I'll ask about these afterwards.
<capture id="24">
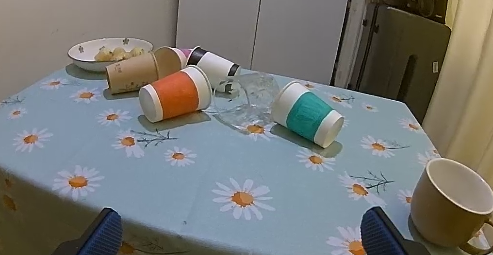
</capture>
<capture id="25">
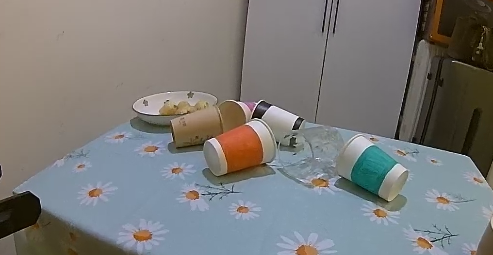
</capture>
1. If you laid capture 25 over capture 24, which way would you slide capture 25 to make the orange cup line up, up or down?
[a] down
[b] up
[b] up
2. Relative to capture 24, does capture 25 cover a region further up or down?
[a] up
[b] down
[a] up
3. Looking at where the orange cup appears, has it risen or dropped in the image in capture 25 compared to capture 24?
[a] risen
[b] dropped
[b] dropped
